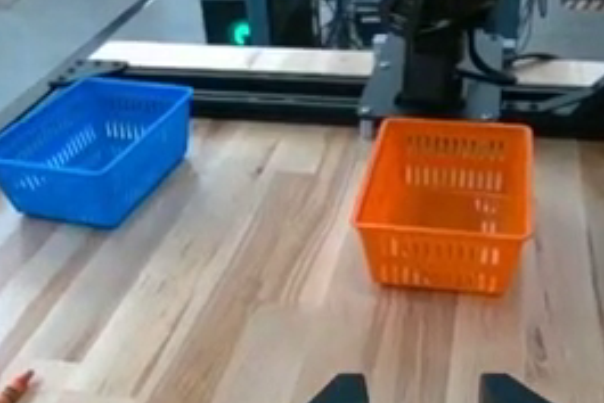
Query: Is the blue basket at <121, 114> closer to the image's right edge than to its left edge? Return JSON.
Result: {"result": "no"}
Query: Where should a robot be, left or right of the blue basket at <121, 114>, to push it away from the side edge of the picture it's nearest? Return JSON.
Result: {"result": "left"}
